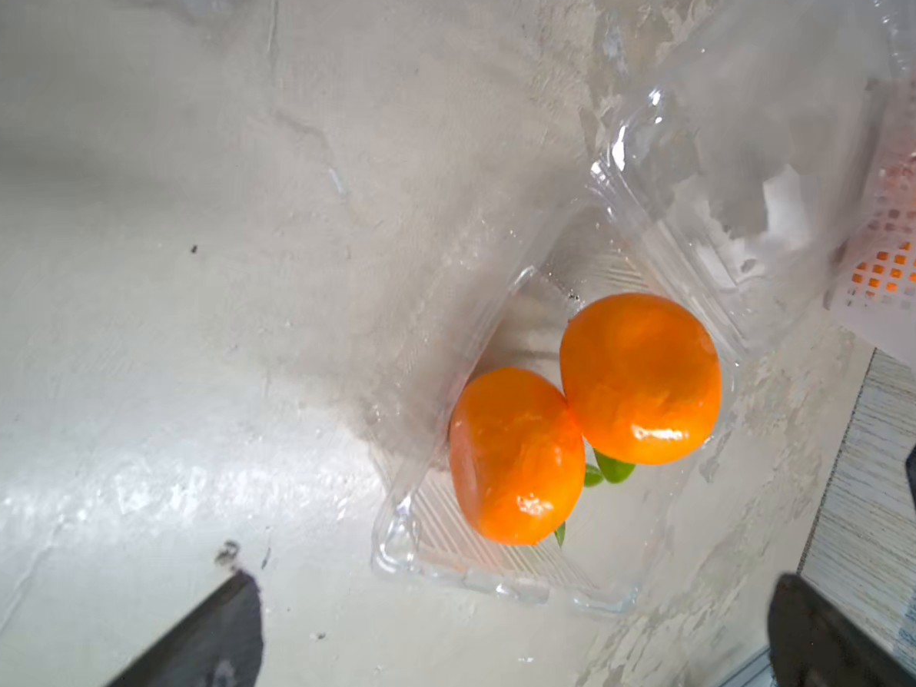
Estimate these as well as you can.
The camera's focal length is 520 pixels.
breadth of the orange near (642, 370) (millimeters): 58
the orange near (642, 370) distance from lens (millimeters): 183
